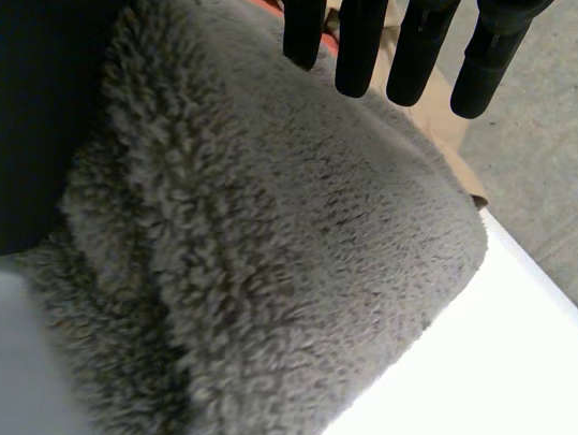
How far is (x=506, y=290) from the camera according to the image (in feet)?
1.146

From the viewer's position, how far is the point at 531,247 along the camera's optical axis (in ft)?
2.062

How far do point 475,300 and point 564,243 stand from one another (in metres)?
0.424

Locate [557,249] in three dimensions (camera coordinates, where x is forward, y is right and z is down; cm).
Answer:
(60.7, 38.8, 4.7)

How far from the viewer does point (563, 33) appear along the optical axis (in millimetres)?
637

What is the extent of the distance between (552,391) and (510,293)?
105 mm

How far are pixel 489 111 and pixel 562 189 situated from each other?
0.569 feet

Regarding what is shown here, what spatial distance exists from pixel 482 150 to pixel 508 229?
138mm

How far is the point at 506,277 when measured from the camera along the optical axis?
1.250 feet

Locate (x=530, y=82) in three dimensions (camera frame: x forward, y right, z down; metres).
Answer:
(0.661, 0.383, -0.215)

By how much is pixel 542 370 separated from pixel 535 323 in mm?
77

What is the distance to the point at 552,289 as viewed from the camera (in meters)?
0.550

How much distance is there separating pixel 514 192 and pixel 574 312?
7.93 inches

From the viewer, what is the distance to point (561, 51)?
2.086ft

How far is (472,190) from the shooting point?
19.54 inches

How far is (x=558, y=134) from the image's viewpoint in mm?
624

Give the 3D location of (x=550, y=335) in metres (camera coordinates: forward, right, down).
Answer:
(0.340, 0.212, 0.096)

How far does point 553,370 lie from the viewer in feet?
0.932
